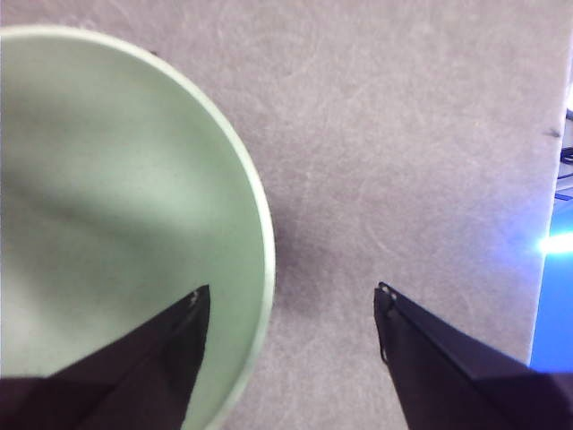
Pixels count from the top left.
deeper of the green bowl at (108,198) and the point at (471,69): The point at (471,69).
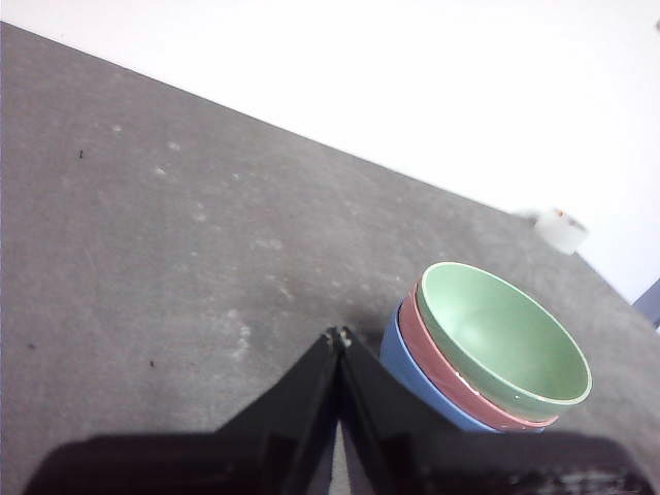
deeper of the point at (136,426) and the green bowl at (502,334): The green bowl at (502,334).
